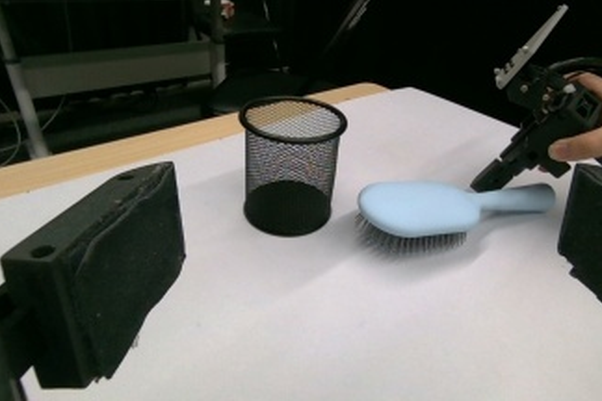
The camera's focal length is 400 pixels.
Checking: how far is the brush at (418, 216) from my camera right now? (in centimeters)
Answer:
~33.6 centimeters
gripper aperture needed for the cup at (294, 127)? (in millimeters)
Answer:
~74 millimeters
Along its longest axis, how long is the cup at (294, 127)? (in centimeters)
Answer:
~12.7 centimeters
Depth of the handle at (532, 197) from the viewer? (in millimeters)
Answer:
~417 millimeters
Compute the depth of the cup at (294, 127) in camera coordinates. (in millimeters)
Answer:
~382 millimeters
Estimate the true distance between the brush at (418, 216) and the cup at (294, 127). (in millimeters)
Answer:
~143 millimeters
